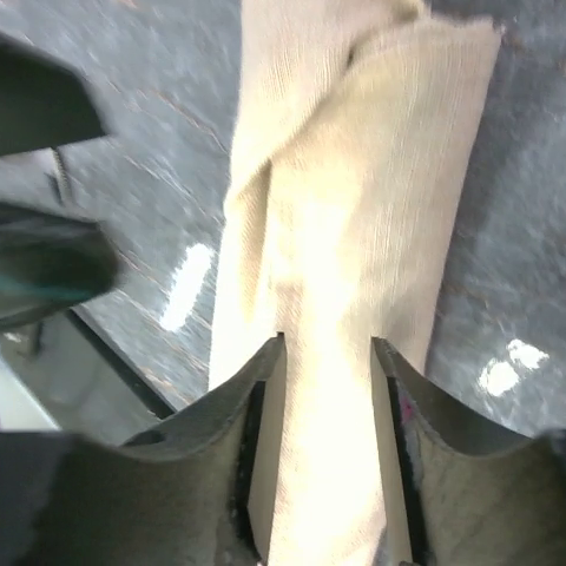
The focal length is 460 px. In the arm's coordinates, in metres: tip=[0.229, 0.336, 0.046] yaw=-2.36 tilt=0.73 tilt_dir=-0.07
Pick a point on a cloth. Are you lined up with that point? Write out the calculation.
Cloth: at (363, 91)
Going straight down, the gripper lands at: (351, 330)
Offset right in the picture: about 0.006 m
Offset up in the picture: about 0.077 m
Picture right, in the arm's axes = (cos(yaw), sin(yaw)) = (cos(-2.36), sin(-2.36)) = (-0.710, -0.704)
Picture up, in the arm's axes = (-sin(yaw), cos(yaw)) = (0.704, -0.710)
Move = offset right * picture right + offset up * picture up = 0.006 * (-0.710, -0.704) + 0.077 * (0.704, -0.710) = (0.050, -0.059) m
Target = tip + move = (0.229, 0.336) + (0.050, -0.059) = (0.279, 0.277) m
Distance to move = sqrt(0.050^2 + (-0.059)^2) = 0.077 m
Lined up (within 0.02 m)? 0.077 >= 0.02, so no
